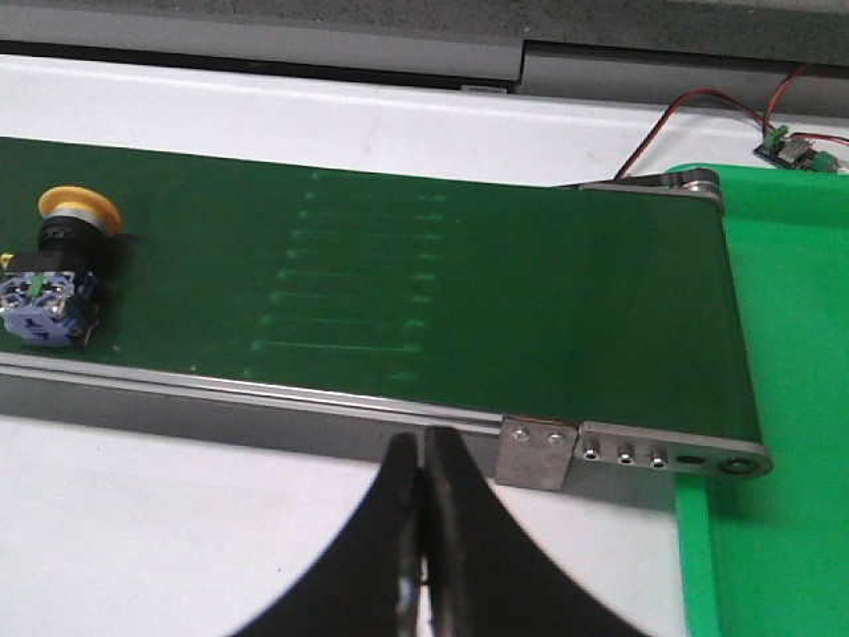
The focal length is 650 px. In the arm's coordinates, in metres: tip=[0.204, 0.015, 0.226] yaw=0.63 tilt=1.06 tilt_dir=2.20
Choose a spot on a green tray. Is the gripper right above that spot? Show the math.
Green tray: at (764, 543)
Going straight down, the gripper lands: below the picture
Offset right in the picture ≈ 0.156 m
Offset up in the picture ≈ 0.062 m
Picture right, in the arm's axes = (cos(yaw), sin(yaw)) = (cos(0.63), sin(0.63)) = (0.808, 0.589)
Picture up, in the arm's axes = (-sin(yaw), cos(yaw)) = (-0.589, 0.808)
Move = offset right * picture right + offset up * picture up = 0.156 * (0.808, 0.589) + 0.062 * (-0.589, 0.808) = (0.090, 0.142) m
Target = tip + move = (0.204, 0.015) + (0.090, 0.142) = (0.294, 0.157) m
Distance to move = sqrt(0.090^2 + 0.142^2) = 0.168 m
Lined up (within 0.02 m)? 0.168 >= 0.02, so no
